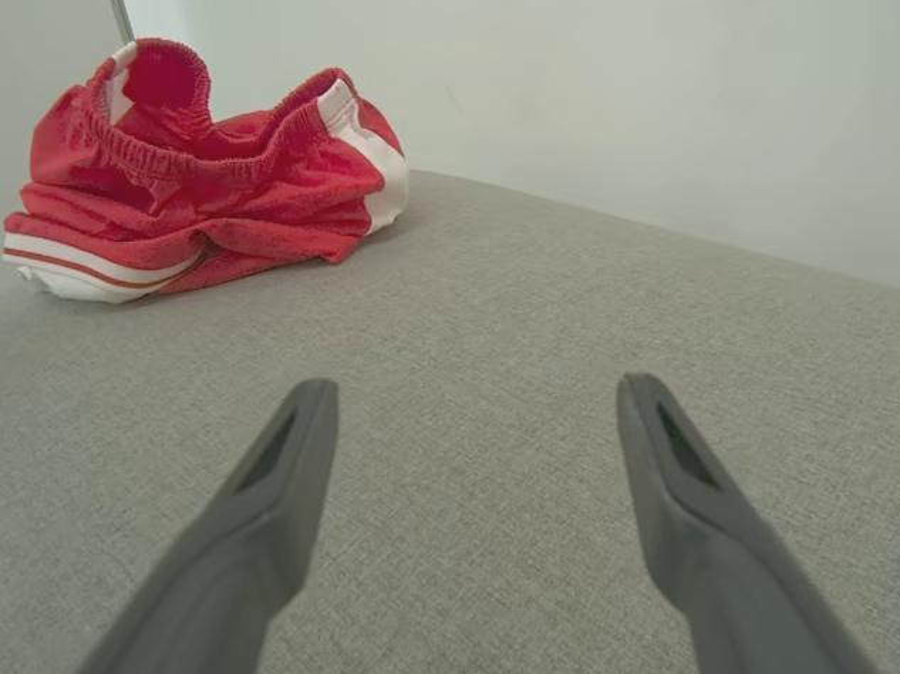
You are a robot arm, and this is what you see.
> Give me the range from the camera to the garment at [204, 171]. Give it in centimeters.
The depth of the garment at [204, 171] is 35.2 centimeters.
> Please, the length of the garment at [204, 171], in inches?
The overall length of the garment at [204, 171] works out to 8.5 inches.
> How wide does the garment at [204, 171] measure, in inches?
The garment at [204, 171] has a width of 5.1 inches.
